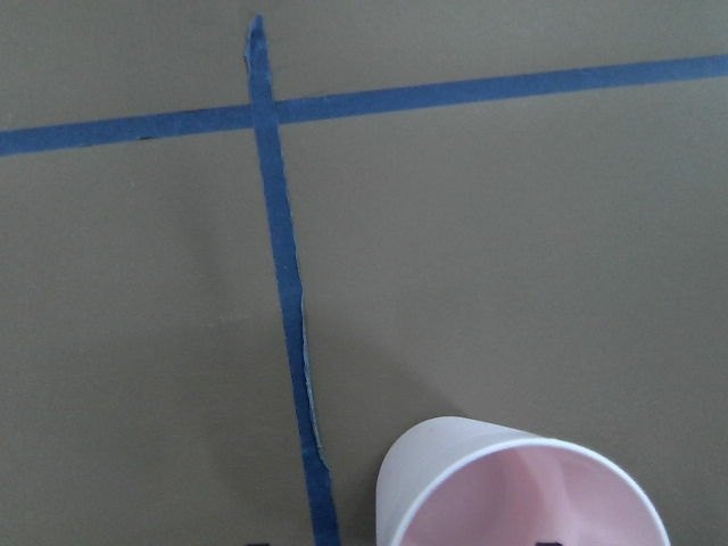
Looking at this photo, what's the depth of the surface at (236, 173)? 21.4 cm.
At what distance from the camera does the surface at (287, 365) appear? 21.1 cm.
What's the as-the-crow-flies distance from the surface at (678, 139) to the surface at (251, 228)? 19.1 cm.
